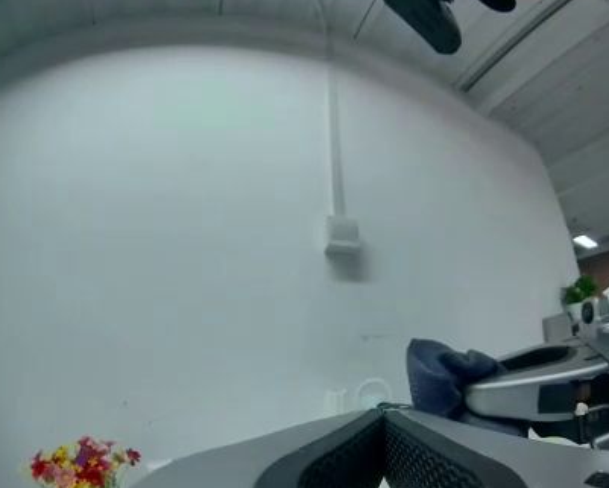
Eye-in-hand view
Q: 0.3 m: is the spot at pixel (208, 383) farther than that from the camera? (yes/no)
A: Yes
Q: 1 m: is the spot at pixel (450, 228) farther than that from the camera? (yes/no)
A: No
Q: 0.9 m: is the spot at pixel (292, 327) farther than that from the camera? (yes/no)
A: No
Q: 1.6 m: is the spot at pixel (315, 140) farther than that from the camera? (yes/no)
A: No
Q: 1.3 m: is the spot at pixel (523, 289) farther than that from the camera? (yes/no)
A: No
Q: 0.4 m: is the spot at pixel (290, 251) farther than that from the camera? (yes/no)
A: Yes
